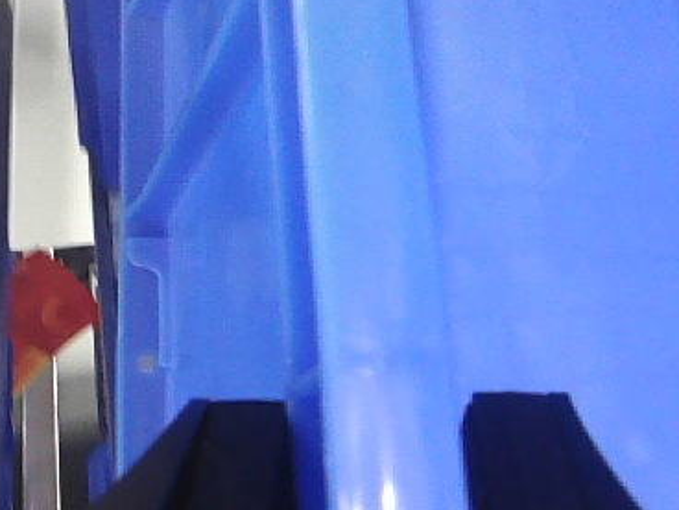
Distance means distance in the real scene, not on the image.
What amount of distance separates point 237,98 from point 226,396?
0.079m

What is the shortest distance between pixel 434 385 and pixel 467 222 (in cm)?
19.9

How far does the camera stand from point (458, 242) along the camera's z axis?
11.92 inches

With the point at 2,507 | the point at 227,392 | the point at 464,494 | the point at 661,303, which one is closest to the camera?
the point at 464,494

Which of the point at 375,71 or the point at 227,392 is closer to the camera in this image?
the point at 375,71

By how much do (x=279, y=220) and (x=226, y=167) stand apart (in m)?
0.108

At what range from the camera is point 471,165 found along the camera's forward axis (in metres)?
0.305

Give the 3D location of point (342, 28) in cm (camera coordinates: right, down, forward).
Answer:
(0.0, -3.2, 12.6)

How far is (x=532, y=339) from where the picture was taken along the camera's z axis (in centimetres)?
29.2

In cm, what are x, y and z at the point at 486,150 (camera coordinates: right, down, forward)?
(5.0, -3.5, 30.5)

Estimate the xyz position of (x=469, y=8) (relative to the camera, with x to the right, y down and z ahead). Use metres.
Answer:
(0.047, -0.088, 0.319)

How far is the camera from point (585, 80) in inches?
12.67

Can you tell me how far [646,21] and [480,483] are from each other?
29.4 cm

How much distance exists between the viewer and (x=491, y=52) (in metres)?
0.314

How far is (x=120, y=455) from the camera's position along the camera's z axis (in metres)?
0.290

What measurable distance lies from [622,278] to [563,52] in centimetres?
8.4

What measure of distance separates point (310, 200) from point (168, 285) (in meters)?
0.175

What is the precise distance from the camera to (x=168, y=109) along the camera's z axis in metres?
0.277

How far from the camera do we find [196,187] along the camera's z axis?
26.3cm

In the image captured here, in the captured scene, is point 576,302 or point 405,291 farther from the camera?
point 576,302

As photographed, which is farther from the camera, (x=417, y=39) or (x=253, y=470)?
(x=417, y=39)

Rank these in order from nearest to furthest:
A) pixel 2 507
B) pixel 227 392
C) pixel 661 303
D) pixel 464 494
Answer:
pixel 464 494
pixel 227 392
pixel 661 303
pixel 2 507

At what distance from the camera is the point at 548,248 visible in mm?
298
